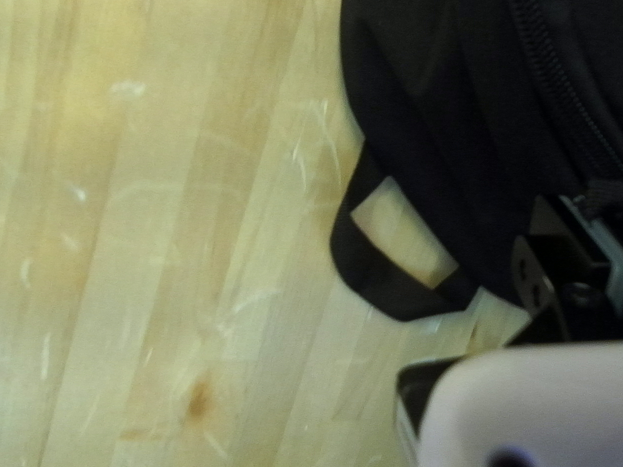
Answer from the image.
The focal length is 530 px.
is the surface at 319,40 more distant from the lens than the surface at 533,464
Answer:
yes
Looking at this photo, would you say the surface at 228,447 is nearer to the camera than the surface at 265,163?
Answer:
no
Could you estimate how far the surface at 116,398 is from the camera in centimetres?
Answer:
Looks like 24.4 cm.
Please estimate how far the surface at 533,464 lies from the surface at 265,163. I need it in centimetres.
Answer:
I get 19.0 cm.
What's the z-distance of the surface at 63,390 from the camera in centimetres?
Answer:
23.3 cm.
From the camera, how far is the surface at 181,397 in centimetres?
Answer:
About 25.7 cm from the camera.
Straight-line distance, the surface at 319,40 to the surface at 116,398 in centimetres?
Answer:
I'd say 18.3 cm.
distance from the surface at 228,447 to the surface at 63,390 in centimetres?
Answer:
Estimated: 8.8 cm.
